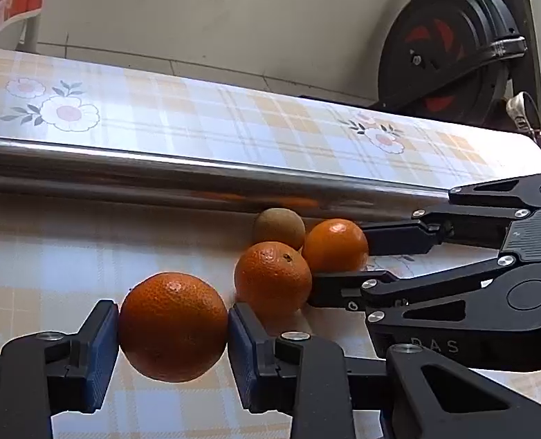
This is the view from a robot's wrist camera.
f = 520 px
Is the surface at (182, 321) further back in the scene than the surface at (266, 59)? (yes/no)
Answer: no
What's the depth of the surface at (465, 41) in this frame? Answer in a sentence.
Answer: From the lens, the surface at (465, 41) is about 117.4 centimetres away.
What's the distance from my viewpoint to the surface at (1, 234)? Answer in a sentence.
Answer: Along the camera's viewing axis, the surface at (1, 234) is 21.9 centimetres out.
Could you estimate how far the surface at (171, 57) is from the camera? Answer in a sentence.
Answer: Looking through the camera, the surface at (171, 57) is about 139.3 centimetres away.
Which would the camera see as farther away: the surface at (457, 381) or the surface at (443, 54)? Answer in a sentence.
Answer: Given the surface at (457, 381) and the surface at (443, 54), the farther one from the lens is the surface at (443, 54).
